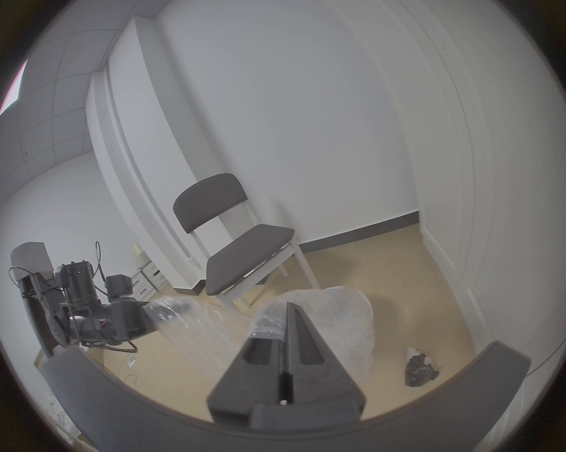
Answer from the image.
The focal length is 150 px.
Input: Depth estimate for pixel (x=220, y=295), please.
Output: 46.5 cm
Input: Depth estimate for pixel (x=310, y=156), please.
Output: 83.9 cm
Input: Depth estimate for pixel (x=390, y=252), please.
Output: 76.2 cm
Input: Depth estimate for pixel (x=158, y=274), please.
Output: 200.4 cm
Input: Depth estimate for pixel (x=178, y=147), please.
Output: 73.2 cm
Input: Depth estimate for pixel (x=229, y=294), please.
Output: 48.2 cm
